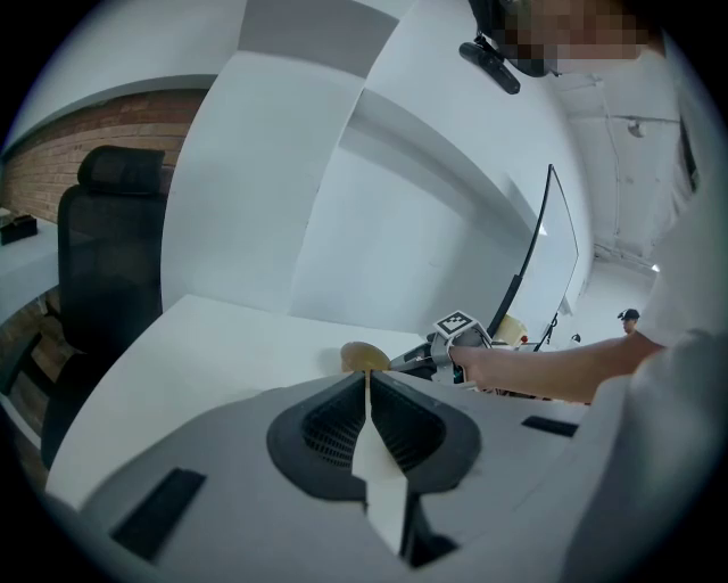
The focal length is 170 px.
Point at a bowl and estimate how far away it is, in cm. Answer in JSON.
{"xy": [361, 356], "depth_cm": 35.9}
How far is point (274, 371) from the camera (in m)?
0.286
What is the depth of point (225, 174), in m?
0.310
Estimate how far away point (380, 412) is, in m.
0.092
